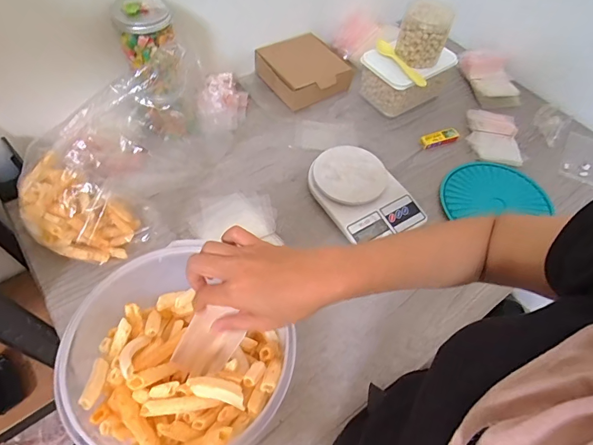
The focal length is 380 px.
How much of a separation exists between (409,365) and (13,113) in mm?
749

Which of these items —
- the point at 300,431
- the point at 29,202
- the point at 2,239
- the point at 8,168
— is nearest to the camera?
the point at 300,431

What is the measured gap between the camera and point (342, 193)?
687mm

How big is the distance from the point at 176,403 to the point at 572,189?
863mm

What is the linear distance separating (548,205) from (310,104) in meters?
0.535

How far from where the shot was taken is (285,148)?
78.7cm

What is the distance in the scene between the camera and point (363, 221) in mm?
670

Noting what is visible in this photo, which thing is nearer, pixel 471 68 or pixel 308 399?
pixel 308 399

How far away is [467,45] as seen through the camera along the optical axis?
102.4cm

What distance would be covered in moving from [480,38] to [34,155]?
1.015 m

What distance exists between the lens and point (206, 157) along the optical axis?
708 millimetres

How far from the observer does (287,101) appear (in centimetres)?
85.3

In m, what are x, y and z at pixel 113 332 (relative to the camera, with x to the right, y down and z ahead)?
(-0.197, 0.119, 0.420)

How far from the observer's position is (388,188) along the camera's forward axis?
715 mm

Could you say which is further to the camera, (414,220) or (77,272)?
(414,220)

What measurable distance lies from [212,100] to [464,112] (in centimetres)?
59.7

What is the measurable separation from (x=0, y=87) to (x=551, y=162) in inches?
41.89

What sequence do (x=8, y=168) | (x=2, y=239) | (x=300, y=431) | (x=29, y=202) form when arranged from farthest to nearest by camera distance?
(x=2, y=239)
(x=8, y=168)
(x=29, y=202)
(x=300, y=431)

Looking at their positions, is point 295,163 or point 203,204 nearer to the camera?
point 203,204

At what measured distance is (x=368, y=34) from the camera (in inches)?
38.15

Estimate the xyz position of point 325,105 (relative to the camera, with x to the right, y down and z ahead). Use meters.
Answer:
(0.068, -0.270, 0.886)

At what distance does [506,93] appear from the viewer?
94.5cm

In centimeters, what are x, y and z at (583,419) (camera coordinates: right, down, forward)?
(14.4, 9.9, 18.7)
